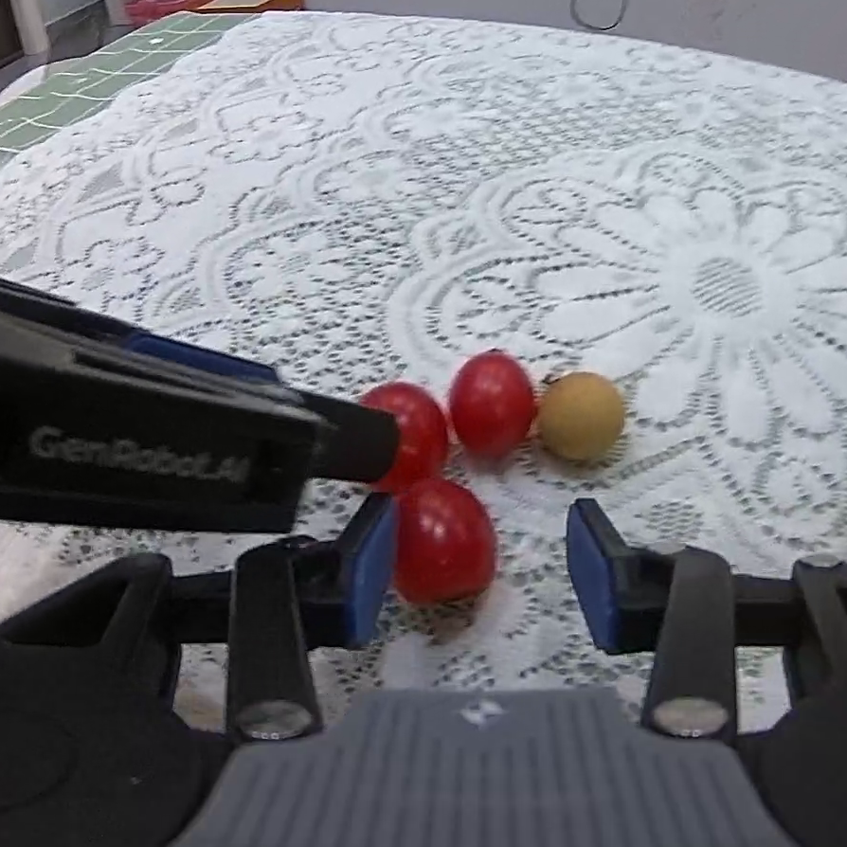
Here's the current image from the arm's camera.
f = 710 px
For the tan fruit at column 581, row 420 to end up horizontally centred in the image, which way sideways does it need to move?
[A] left [B] right
[A] left
Hey, can you tell me if the tan fruit at column 581, row 420 is narrower than 10 mm?
[A] No [B] Yes
[A] No
